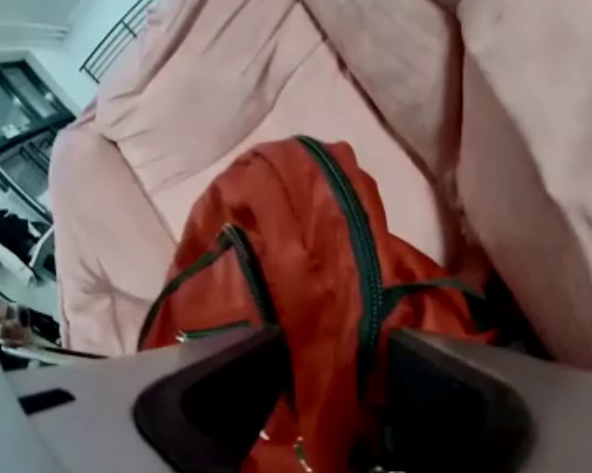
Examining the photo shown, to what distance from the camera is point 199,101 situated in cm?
28.0

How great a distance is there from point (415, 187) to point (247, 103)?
225 millimetres

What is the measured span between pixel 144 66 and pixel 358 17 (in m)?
0.265

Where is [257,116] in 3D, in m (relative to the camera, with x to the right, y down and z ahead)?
(-0.052, -0.149, 0.294)

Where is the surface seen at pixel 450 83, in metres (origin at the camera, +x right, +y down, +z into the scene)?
(0.109, -0.109, 0.138)

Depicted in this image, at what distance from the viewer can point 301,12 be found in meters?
0.223

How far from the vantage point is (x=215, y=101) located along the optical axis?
280 mm

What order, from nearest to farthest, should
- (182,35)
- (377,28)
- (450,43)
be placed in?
(450,43), (377,28), (182,35)

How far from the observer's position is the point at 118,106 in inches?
11.58

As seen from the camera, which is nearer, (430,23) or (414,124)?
(430,23)

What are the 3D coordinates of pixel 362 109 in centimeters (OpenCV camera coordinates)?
(7.0, -13.6, 24.1)

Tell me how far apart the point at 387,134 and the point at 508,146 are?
159mm

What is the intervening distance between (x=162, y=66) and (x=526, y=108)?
36.1 cm

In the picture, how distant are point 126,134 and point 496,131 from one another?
1.399 feet

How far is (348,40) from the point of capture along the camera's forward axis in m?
0.195

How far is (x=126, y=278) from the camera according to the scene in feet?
1.032

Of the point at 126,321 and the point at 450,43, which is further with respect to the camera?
the point at 126,321

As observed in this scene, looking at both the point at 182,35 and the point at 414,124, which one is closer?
the point at 414,124

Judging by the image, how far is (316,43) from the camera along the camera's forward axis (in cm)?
23.3

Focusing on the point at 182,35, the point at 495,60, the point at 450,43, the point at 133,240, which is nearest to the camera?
the point at 495,60

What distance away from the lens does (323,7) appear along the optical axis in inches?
7.63

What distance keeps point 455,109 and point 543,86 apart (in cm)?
8.5

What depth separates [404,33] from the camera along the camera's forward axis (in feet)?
0.468
